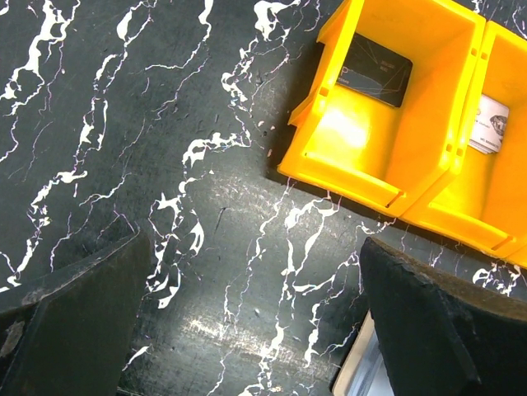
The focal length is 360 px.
If this image were rotated a full 360 degrees, on which side of the white credit card at pixel (493, 111) would the black credit card at pixel (374, 74) be, right or left?
left

To set a cup at the far right of the pair in the image, next to which object should it go, the white credit card at pixel (493, 111) or the black credit card at pixel (374, 74)?
the white credit card

